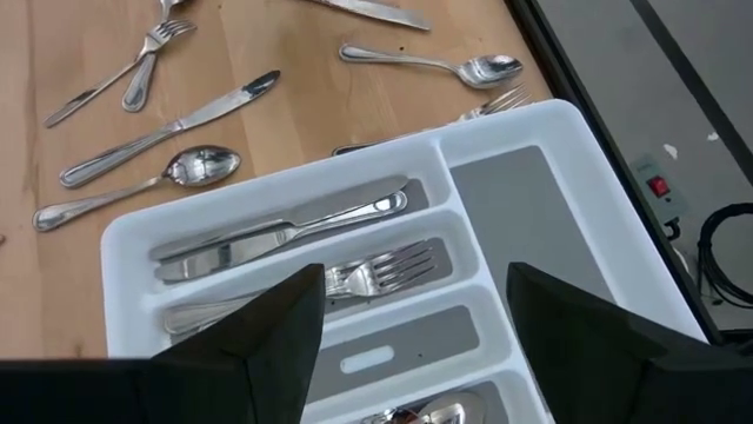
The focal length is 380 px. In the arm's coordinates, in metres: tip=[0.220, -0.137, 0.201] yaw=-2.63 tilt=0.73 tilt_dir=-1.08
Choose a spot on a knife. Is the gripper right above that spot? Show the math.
Knife: at (282, 230)
Going straight down, the gripper lands at: (385, 330)
Gap right in the image ≈ -0.086 m
Gap up in the image ≈ 0.080 m
Image right, in the arm's axes = (cos(yaw), sin(yaw)) = (cos(-2.63), sin(-2.63)) = (-0.872, -0.490)
Image up, in the arm's axes = (-sin(yaw), cos(yaw)) = (0.490, -0.872)
Move = gap right * image right + gap up * image up = -0.086 * (-0.872, -0.490) + 0.080 * (0.490, -0.872) = (0.114, -0.028) m
Target = tip + move = (0.220, -0.137) + (0.114, -0.028) = (0.334, -0.165) m
Length of the move = sqrt(0.114^2 + (-0.028)^2) = 0.117 m
Lined up (within 0.02 m)? 0.117 >= 0.02, so no
